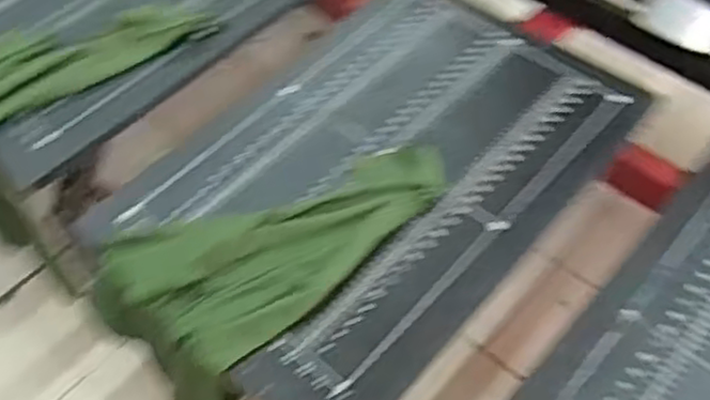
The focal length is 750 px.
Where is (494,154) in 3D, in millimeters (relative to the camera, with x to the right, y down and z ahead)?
(167, -54, 903)

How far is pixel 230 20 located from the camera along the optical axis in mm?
1088

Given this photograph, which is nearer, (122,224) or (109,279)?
(109,279)

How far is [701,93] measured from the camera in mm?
954

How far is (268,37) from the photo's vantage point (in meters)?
2.030

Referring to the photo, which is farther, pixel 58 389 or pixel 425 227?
pixel 58 389

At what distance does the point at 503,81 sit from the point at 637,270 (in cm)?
30.6

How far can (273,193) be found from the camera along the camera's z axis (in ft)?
2.841

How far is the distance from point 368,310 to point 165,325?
8.30 inches

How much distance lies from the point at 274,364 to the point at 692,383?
1.335ft

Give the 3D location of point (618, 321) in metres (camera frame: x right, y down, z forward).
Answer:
(0.269, 0.124, 0.762)

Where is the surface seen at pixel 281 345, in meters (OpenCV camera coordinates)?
(-0.073, 0.146, 0.745)

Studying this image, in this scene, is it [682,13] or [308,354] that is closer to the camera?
[308,354]

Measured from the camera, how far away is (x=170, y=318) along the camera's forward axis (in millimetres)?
770

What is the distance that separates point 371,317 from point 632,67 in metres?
0.512

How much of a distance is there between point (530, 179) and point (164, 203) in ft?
1.412

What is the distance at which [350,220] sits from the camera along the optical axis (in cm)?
81.3

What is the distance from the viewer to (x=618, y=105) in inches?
36.99

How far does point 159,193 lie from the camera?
87.7cm

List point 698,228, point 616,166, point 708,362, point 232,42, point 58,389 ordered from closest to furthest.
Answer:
point 708,362 < point 698,228 < point 616,166 < point 232,42 < point 58,389

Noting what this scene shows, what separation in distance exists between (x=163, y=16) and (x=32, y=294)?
3.253ft

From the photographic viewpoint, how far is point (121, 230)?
837mm

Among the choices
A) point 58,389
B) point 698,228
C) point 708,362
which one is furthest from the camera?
point 58,389
